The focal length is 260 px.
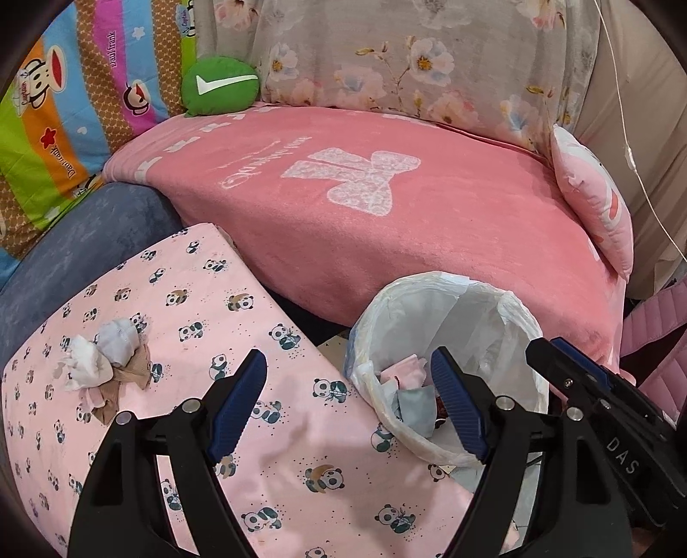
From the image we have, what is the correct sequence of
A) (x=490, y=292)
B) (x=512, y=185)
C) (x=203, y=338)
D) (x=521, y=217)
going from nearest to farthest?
(x=203, y=338)
(x=490, y=292)
(x=521, y=217)
(x=512, y=185)

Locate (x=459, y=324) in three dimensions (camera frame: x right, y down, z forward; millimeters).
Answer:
(169, 66, 380)

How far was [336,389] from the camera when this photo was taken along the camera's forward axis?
0.252 metres

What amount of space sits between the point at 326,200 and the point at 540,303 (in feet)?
1.179

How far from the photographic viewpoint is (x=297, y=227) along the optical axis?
1.317ft

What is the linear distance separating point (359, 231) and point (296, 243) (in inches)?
4.56

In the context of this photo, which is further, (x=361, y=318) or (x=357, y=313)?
(x=357, y=313)

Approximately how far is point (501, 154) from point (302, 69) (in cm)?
77.9

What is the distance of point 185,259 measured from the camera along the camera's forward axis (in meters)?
0.360

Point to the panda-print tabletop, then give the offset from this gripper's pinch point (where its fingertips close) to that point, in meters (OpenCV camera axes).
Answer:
(266, 429), offset (-0.079, 0.107, 0.086)

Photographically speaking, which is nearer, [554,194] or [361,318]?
[361,318]

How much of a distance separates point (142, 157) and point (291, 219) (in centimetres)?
62.8

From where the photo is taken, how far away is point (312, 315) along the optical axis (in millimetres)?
542

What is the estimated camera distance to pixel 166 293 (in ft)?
1.022

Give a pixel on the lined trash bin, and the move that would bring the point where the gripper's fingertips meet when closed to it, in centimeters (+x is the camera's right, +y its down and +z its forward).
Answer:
[510,309], offset (21.9, 0.3, 18.0)

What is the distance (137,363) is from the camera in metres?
0.230

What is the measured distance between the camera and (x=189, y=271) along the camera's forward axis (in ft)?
1.125

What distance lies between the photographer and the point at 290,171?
455 millimetres

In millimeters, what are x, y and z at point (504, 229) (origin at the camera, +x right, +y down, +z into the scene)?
(267, -90, 393)
